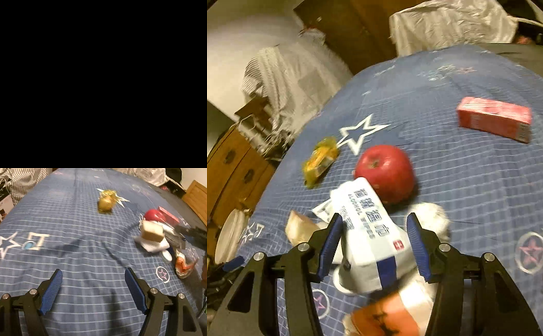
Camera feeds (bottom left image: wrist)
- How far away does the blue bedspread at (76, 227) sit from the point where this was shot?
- Close to 20.2 cm.
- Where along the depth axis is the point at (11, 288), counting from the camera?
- The camera is 9.2 cm from the point at (11, 288).
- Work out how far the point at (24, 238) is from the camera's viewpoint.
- Close to 14.3 cm.
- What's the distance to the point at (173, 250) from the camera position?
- It's about 24.9 cm away.
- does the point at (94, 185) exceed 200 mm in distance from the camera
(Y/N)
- Y.
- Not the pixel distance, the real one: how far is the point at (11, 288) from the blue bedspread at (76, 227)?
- Just about 16.2 cm.
